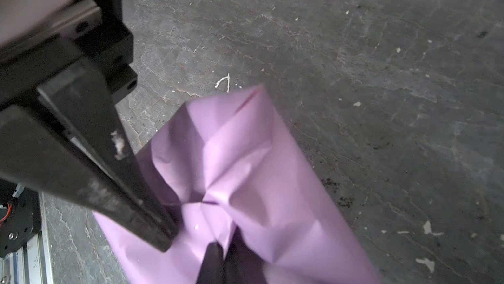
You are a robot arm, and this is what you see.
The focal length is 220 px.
[request] How far to the side of the end effector does the purple paper at pixel (296, 238) lie?
(1) left: 0.03 m (2) right: 0.03 m
[reply] 2
[request] Find how much the purple paper at pixel (296, 238) is above or below the end effector axis, per the wrist camera.
(1) up: 0.02 m (2) down: 0.02 m
[reply] 1
